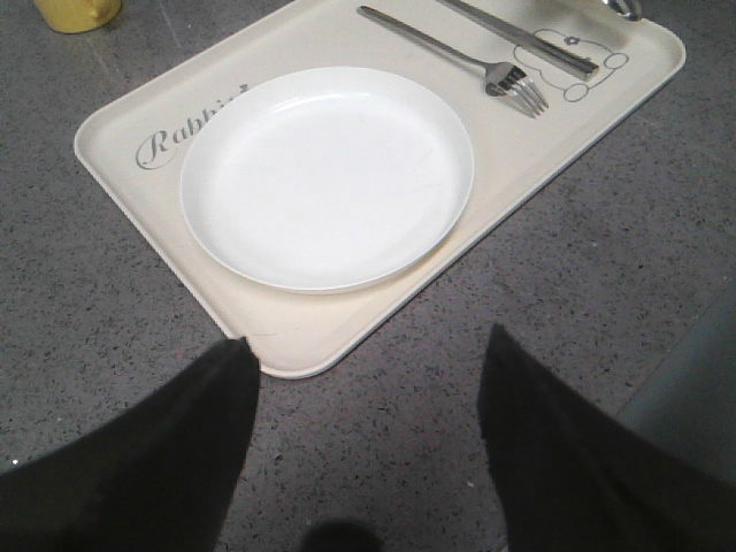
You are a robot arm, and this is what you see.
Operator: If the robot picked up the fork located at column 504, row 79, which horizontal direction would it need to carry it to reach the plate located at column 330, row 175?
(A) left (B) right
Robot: A
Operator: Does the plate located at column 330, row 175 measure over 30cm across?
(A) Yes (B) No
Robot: B
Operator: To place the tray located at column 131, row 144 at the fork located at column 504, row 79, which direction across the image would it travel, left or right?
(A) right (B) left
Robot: A
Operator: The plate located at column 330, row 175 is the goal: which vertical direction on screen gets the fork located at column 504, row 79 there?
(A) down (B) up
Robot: A
